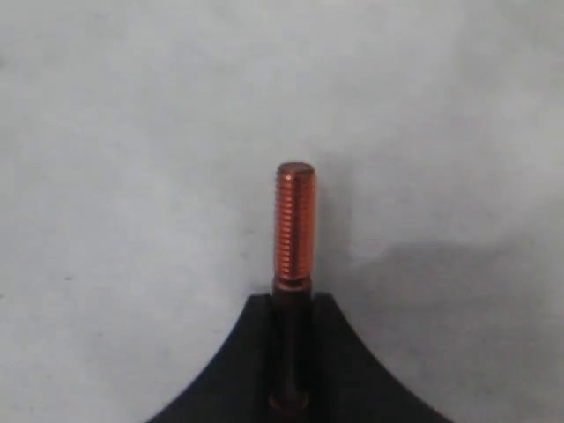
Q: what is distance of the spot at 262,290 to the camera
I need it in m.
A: 0.132 metres
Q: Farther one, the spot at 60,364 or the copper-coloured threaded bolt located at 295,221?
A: the spot at 60,364
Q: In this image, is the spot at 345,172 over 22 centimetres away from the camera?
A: no
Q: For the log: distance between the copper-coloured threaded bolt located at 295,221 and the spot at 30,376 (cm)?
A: 13.0 centimetres
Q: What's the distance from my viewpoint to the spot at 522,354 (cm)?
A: 11.8 centimetres
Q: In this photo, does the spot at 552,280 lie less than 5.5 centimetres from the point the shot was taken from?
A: no
